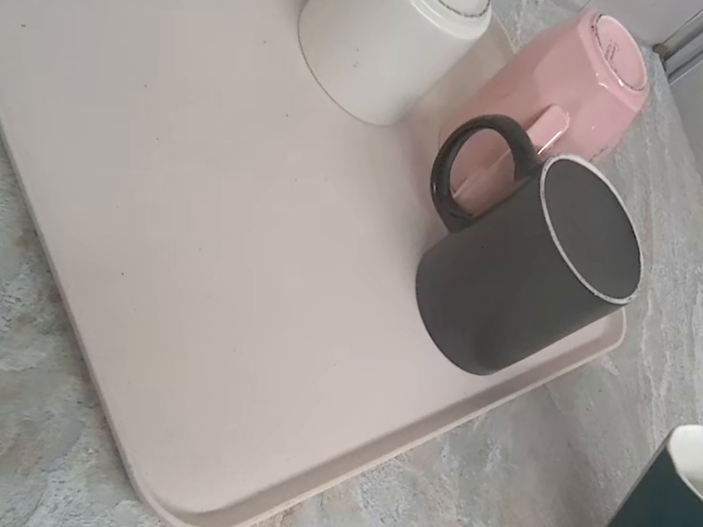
The spot at pixel (419, 237): less than 30 inches from camera?
(A) Yes
(B) No
A
The spot at pixel (591, 125): less than 10 inches from camera?
(A) No
(B) Yes
A
The spot at pixel (334, 238): less than 6.1 inches from camera?
(A) No
(B) Yes
A
The spot at pixel (133, 291): less than 25 inches from camera?
(A) Yes
(B) No
A
The spot at pixel (688, 94): less than 18 inches from camera?
(A) Yes
(B) No
B
The spot at pixel (556, 55): less than 40 inches from camera?
(A) Yes
(B) No
A
If I'm looking through this camera, how far away is the spot at pixel (405, 96)?
(A) 8.3 inches
(B) 16.1 inches
B
Quick check: how far is the spot at pixel (688, 94) from the spot at pixel (556, 55)?
(A) 19.3 inches
(B) 34.9 inches
A
